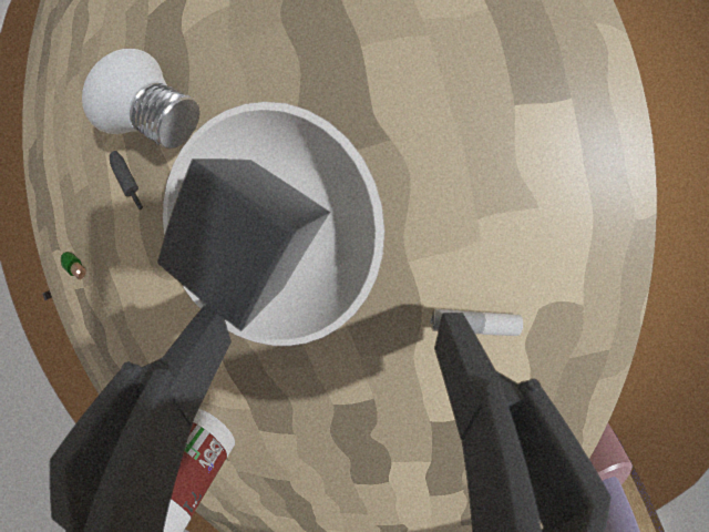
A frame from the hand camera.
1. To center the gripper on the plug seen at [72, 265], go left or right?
left
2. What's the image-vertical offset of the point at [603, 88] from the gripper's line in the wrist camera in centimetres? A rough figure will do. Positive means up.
12
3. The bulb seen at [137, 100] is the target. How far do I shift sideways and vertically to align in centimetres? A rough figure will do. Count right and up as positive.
[-8, 10]
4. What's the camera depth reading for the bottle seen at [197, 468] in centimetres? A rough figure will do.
15
